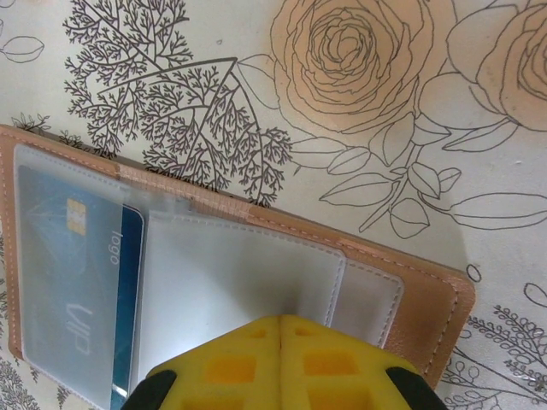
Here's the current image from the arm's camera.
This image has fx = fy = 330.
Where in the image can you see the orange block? not in frame
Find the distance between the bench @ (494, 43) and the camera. not in the image
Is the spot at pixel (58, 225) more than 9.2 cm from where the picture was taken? yes
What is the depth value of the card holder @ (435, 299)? ~8 cm
